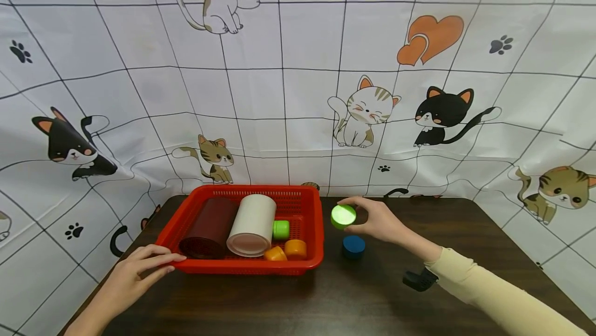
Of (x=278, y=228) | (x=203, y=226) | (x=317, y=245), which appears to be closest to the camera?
(x=317, y=245)

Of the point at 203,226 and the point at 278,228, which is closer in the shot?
the point at 203,226

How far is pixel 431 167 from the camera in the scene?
62.9cm

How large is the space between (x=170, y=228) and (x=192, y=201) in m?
0.100

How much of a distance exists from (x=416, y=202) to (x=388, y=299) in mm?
386

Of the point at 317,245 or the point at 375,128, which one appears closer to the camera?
the point at 317,245

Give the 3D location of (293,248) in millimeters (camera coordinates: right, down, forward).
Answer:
(-17, 206, 516)

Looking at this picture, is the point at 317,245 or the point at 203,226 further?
the point at 203,226

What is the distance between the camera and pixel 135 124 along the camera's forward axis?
1.813 ft

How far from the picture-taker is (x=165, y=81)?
51.9cm

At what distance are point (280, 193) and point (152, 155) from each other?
14.27 inches

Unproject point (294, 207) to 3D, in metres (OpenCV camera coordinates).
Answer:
(-0.020, 0.125, 0.643)

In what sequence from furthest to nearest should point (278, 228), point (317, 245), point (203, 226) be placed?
point (278, 228) > point (203, 226) > point (317, 245)

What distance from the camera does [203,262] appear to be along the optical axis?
45.4cm

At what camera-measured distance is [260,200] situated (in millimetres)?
589

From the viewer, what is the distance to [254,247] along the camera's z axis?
1.698 feet

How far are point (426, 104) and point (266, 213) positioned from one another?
0.479 meters

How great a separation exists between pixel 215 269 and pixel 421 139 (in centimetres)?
58.9

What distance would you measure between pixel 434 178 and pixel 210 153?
0.657m

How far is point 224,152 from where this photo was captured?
0.628m

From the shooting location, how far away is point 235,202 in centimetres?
60.6

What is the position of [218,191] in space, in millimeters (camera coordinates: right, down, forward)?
(-236, 76, 638)

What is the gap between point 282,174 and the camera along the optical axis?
64.6cm
